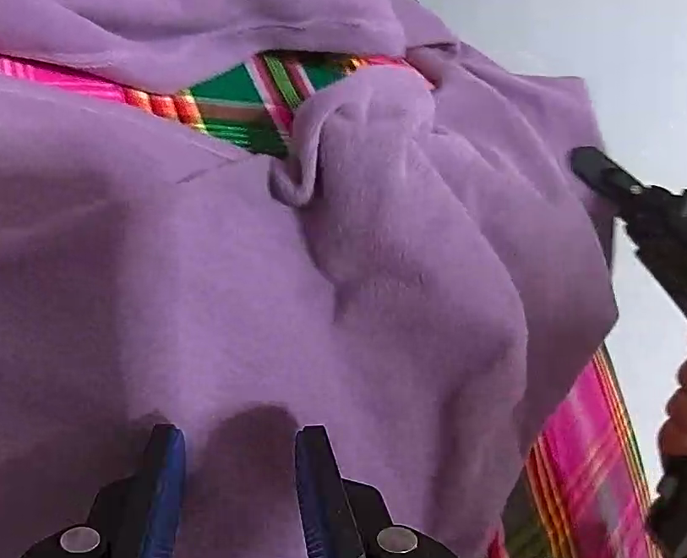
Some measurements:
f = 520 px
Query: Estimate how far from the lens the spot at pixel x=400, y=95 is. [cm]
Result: The spot at pixel x=400, y=95 sits about 19.0 cm away.
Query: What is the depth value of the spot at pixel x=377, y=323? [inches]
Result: It's roughly 6.5 in from the lens.
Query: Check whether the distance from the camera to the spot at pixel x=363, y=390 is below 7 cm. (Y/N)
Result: N
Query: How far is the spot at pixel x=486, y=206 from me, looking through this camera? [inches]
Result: Approximately 8.0 in.
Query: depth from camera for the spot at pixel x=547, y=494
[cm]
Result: About 23.2 cm from the camera.
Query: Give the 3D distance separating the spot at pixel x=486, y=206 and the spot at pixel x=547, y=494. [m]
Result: I'd say 0.144 m.
